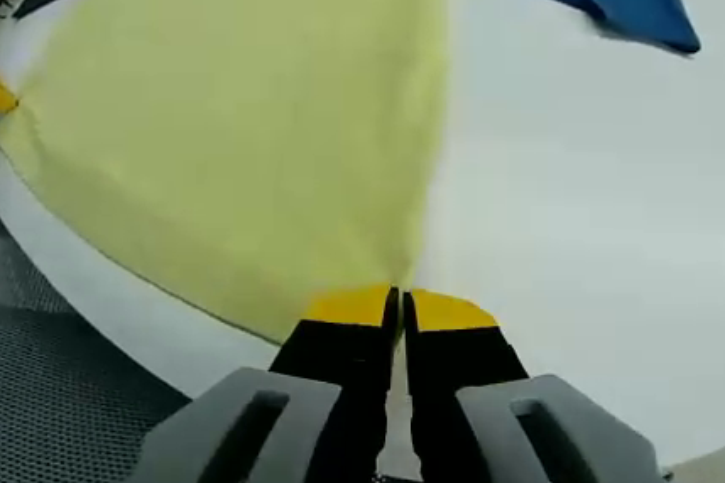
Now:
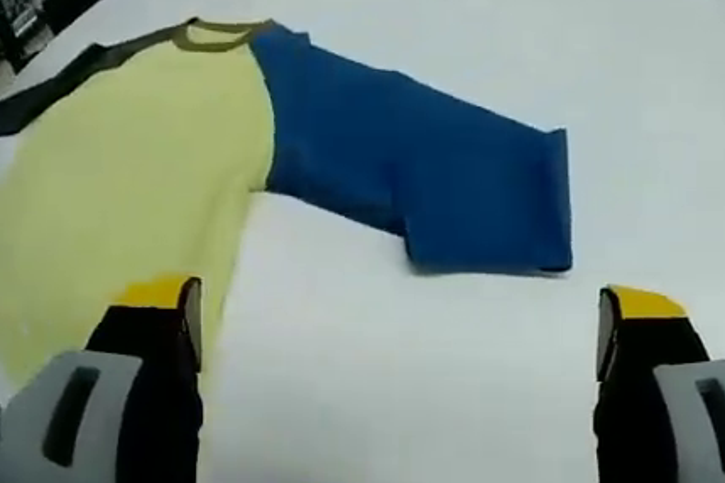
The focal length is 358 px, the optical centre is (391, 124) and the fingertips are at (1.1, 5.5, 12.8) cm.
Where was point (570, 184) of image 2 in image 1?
[681, 0]
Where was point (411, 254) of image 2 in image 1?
[601, 19]
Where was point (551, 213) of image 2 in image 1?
[677, 14]
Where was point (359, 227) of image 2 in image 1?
[548, 0]
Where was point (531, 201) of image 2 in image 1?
[661, 4]
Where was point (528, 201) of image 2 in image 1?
[659, 3]
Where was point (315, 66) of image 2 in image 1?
out of view
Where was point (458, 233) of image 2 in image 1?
[626, 12]
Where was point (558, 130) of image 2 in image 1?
out of view
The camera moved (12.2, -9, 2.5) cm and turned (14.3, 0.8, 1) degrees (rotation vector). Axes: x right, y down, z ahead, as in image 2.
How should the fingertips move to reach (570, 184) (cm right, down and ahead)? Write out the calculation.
In image 1: (681, 0)
Lens distortion: too large to triangulate
Depth ≈ 20.9 cm
Right of the camera ≈ 11.6 cm
Down from the camera ≈ 3.9 cm
From the fingertips = (right, down, depth) - fingertips = (11.6, 3.9, 20.9) - (1.1, 5.5, 12.8) = (10.5, -1.6, 8.1) cm
Between the fingers? no
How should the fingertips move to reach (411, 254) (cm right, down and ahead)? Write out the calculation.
In image 1: (601, 19)
Lens distortion: too large to triangulate
Depth ≈ 18.6 cm
Right of the camera ≈ 1.1 cm
Down from the camera ≈ 7.1 cm
From the fingertips = (right, down, depth) - fingertips = (1.1, 7.1, 18.6) - (1.1, 5.5, 12.8) = (0.0, 1.6, 5.8) cm
Between the fingers? no
